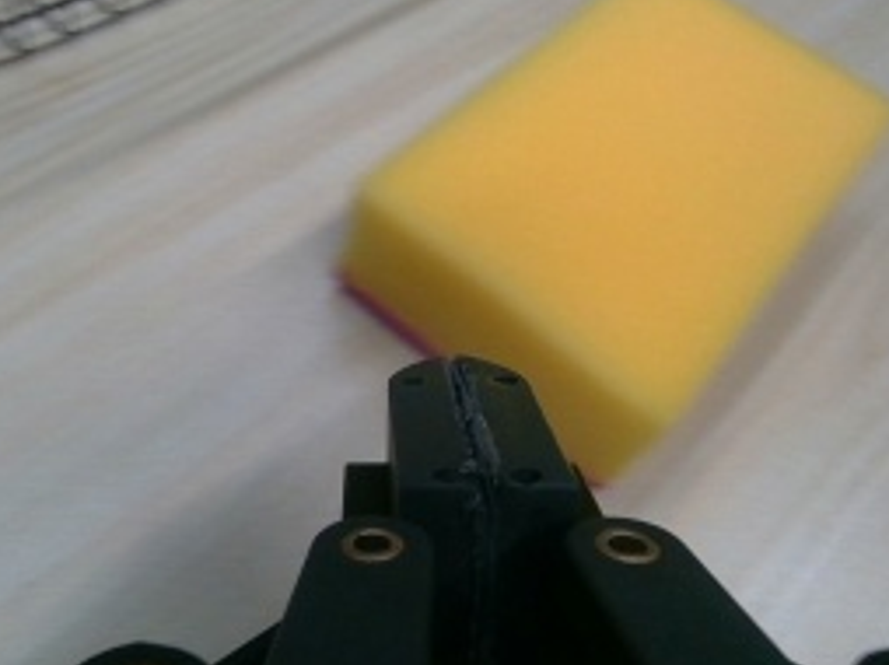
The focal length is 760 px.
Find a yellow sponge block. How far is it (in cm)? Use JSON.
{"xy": [589, 222], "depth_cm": 14.0}
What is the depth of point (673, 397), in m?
0.13
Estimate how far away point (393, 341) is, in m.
0.16
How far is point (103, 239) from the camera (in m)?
0.16
